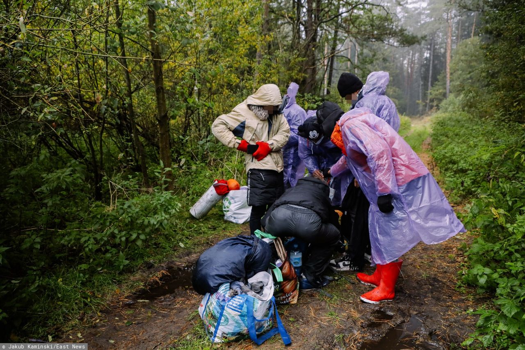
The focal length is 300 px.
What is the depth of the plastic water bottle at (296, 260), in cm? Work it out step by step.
Endpoints: (297, 244), (297, 275)
True span ≈ 31.0 cm
Span in the image = 275 - 244 = 31 px
Depth = focal length * true span / span in the image = 300 * 31.0 / 31 = 300.0 cm
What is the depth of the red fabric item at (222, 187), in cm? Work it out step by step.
Endpoints: (213, 187), (228, 187)
True span ≈ 24.3 cm
Span in the image = 228 - 213 = 15 px
Depth = focal length * true span / span in the image = 300 * 24.3 / 15 = 486.0 cm
